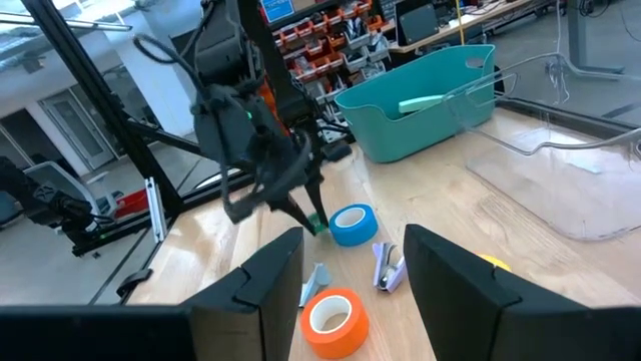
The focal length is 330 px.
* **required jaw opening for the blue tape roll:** 6 cm.
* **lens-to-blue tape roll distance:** 45 cm.
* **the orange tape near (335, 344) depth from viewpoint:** 28 cm.
